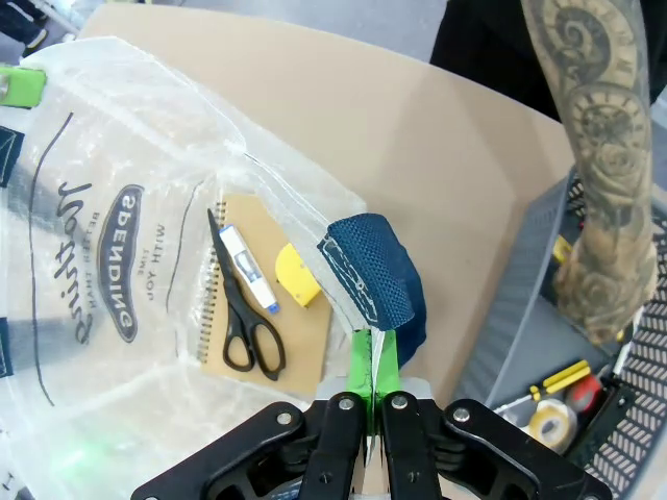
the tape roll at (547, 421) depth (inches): 12
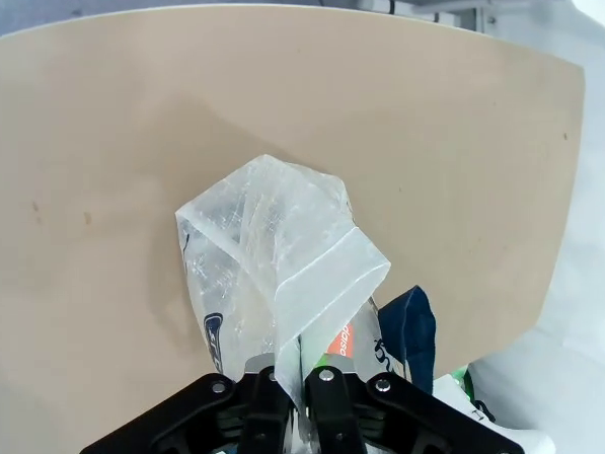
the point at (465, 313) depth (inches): 23
